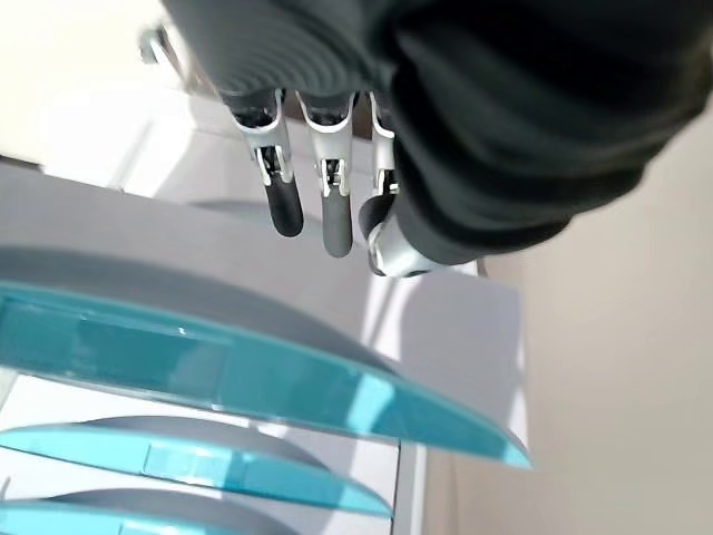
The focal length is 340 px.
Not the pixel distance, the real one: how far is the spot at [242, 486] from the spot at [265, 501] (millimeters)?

28 mm

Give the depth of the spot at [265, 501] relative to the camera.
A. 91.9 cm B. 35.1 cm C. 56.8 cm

B

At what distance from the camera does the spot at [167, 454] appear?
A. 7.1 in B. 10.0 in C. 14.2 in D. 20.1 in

C

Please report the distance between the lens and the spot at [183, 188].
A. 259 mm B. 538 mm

B

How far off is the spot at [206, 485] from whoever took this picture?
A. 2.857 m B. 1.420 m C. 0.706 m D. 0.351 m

D

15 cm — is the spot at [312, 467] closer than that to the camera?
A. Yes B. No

B

